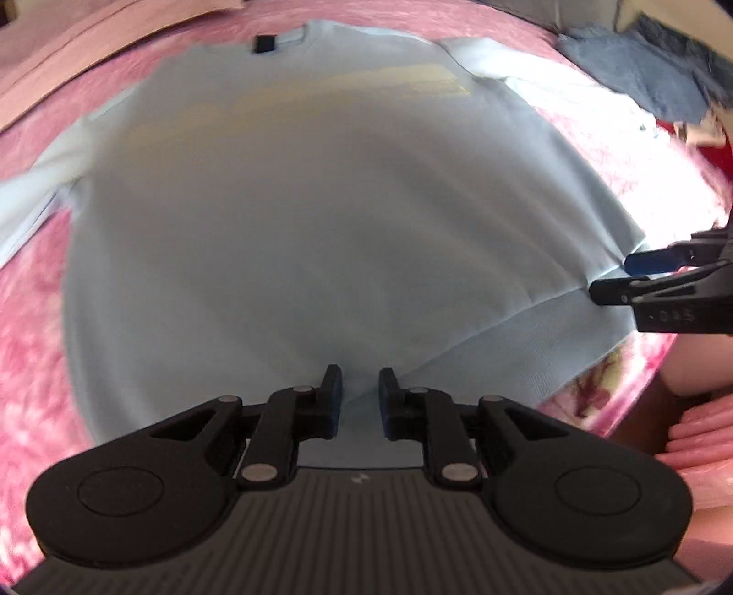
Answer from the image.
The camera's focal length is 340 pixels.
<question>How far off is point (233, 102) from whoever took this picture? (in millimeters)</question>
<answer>Roughly 300 mm</answer>
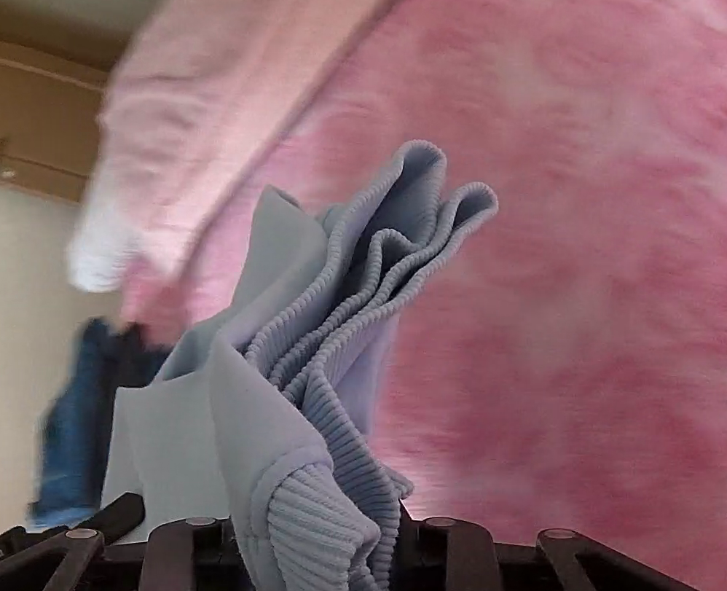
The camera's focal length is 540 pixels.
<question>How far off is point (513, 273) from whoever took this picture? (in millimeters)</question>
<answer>Roughly 336 mm</answer>
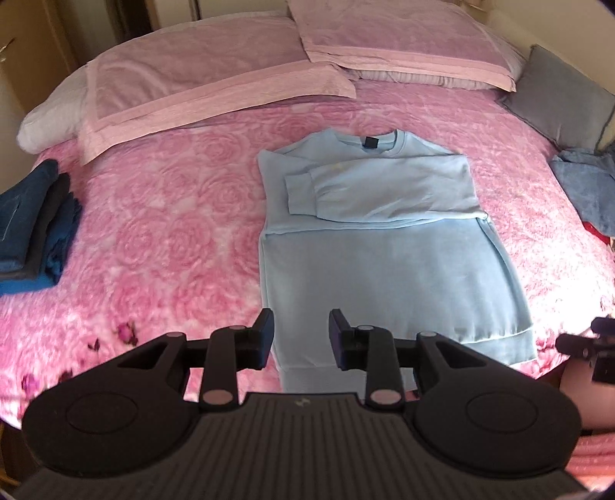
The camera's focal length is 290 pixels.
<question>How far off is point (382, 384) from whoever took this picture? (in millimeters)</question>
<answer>Roughly 66 mm</answer>
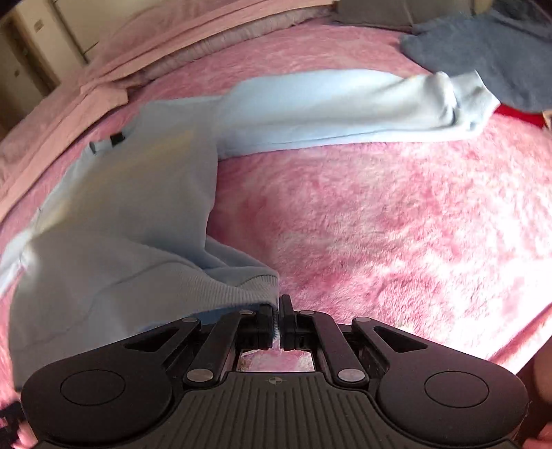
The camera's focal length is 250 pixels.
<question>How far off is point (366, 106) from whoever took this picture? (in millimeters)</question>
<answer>Roughly 289 mm</answer>
